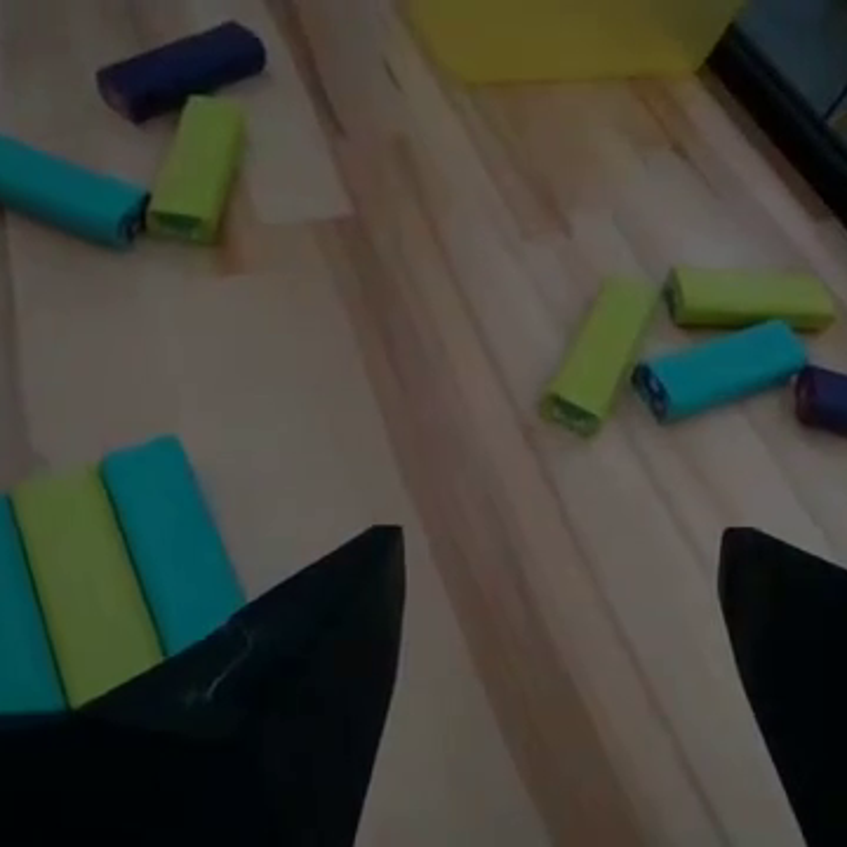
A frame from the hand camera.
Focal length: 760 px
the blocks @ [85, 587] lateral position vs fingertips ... 12 cm to the left
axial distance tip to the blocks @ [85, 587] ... 8 cm
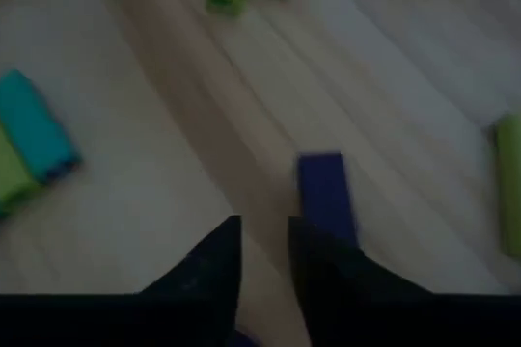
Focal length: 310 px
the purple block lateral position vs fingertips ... 3 cm to the right
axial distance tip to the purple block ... 5 cm
